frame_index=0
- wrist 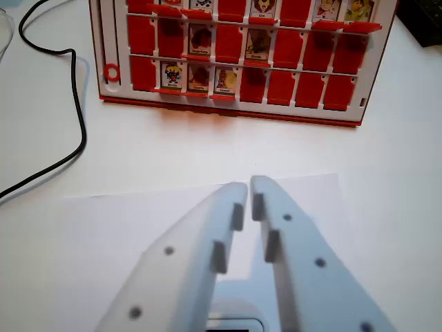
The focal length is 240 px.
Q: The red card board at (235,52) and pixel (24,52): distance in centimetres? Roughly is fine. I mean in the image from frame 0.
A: 30 centimetres
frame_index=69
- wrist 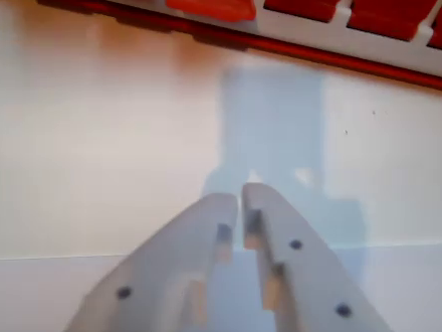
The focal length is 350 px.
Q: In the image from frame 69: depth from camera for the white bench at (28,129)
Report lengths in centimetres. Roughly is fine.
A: 13 centimetres
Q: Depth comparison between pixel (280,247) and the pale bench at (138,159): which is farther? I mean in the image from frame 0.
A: The pale bench at (138,159)
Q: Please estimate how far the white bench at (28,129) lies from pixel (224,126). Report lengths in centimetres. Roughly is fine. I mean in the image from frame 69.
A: 8 centimetres
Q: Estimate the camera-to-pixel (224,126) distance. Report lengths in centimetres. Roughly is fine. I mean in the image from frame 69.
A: 14 centimetres
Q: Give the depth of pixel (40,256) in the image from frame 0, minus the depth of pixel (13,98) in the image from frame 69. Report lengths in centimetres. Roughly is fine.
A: 9 centimetres
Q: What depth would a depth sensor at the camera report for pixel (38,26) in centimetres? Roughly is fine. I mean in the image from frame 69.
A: 14 centimetres
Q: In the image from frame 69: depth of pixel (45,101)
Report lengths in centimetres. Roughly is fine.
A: 14 centimetres
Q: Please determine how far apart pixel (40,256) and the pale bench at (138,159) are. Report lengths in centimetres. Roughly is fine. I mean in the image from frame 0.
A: 13 centimetres
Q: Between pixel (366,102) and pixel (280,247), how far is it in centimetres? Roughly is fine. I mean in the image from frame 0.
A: 26 centimetres
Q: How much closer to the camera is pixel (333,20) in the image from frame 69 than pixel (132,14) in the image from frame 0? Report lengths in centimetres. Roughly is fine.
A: 12 centimetres
